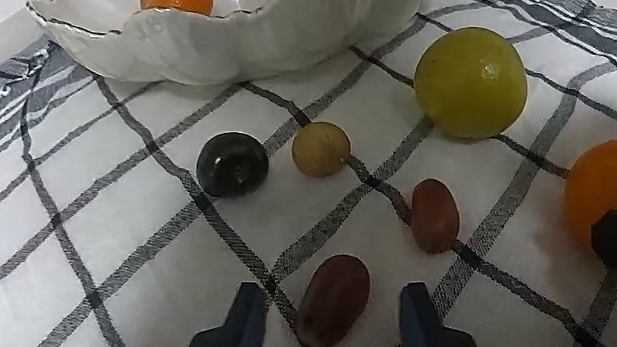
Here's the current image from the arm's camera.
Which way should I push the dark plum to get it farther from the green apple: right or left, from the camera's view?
Left.
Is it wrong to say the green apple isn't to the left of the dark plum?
No.
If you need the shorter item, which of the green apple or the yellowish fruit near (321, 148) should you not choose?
The green apple.
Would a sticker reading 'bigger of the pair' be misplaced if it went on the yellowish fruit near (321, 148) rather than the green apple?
Yes.
